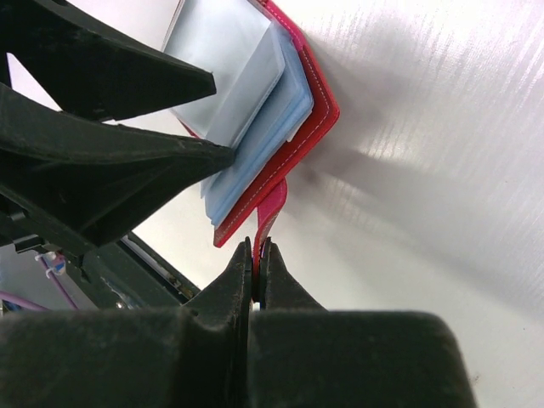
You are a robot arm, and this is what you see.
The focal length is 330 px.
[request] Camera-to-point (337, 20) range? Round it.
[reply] About 16 cm from the camera.
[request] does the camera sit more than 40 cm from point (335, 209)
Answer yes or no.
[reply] No.
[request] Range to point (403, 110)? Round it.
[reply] The camera is 16 cm from point (403, 110).
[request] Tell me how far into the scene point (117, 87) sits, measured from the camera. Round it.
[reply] About 16 cm from the camera.
